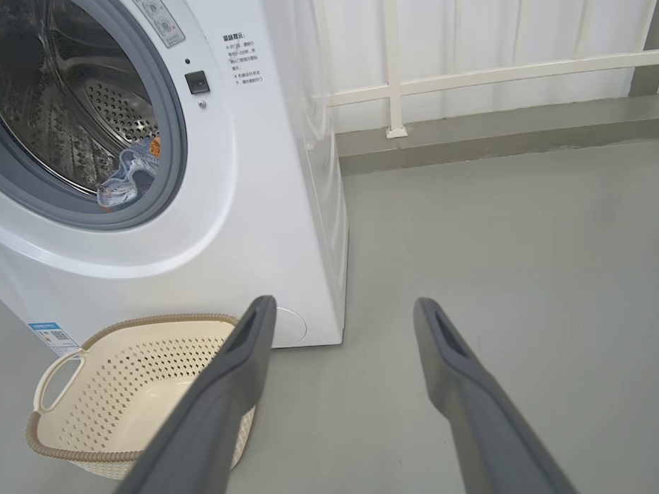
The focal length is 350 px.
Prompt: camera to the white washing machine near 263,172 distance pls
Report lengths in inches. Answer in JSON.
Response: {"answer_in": 15.7}

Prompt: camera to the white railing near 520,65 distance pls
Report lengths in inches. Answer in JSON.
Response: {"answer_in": 40.7}

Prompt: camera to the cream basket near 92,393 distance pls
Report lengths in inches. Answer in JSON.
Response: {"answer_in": 20.4}

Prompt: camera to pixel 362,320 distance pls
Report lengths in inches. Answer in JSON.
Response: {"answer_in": 24.3}

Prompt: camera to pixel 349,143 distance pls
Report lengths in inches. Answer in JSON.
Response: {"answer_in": 44.2}

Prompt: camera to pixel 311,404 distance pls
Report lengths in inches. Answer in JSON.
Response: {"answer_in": 20.0}

